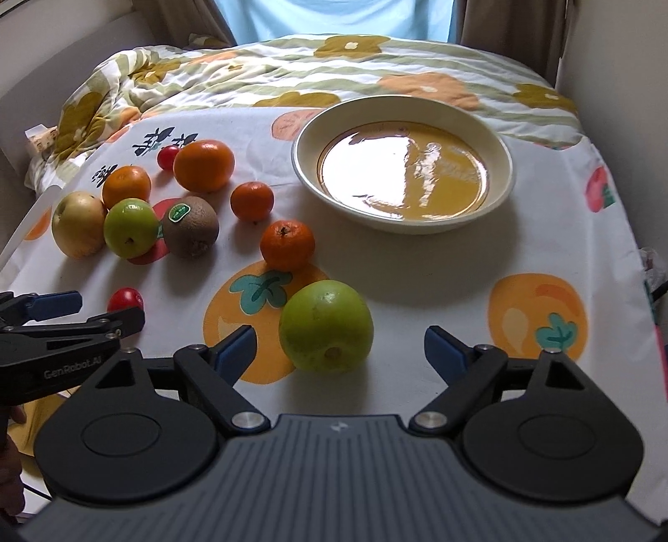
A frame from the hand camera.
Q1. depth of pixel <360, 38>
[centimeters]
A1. Around 101.2 centimeters.

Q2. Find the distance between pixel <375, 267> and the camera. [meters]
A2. Around 0.222 meters.

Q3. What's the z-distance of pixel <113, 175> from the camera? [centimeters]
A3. Around 25.6 centimeters.

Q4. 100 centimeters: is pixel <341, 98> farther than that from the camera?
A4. No.

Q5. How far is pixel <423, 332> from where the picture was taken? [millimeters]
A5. Around 191 millimeters.

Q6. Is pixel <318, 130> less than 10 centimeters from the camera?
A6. No.

